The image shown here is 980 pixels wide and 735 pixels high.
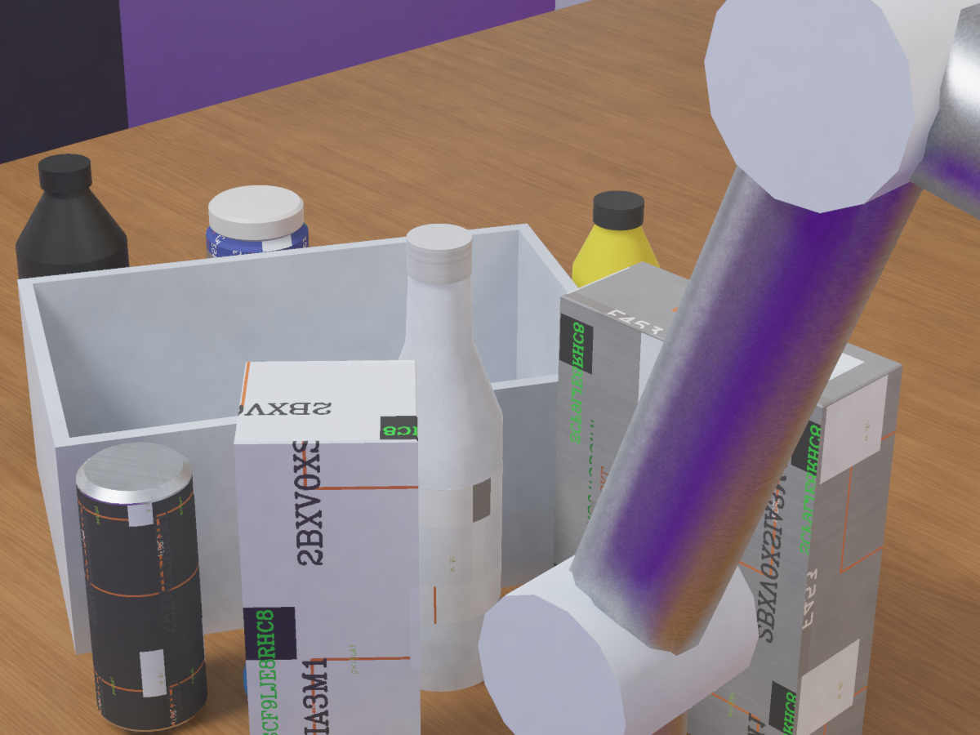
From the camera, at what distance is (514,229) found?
4.035ft

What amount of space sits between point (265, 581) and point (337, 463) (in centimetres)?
6.3

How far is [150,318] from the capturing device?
3.890 ft

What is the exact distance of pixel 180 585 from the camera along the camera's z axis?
37.63 inches

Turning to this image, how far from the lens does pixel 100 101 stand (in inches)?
101.46

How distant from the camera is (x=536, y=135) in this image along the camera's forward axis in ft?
5.600

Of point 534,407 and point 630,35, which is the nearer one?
point 534,407

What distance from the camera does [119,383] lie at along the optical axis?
119.8cm

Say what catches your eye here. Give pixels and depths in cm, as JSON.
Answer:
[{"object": "can", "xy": [143, 585], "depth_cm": 94.5}]

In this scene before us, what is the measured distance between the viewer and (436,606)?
3.268ft

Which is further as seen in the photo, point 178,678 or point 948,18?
point 178,678

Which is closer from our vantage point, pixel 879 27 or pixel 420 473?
pixel 879 27

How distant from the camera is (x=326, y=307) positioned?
1.215 meters

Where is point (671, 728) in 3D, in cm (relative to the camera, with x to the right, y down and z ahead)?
(6.7, 13.3, 76.5)

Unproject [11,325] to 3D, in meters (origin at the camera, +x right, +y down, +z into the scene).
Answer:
(-0.320, -0.028, 1.381)

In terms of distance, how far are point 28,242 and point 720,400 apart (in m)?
0.647

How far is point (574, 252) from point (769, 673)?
606 mm

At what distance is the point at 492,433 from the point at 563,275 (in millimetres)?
222
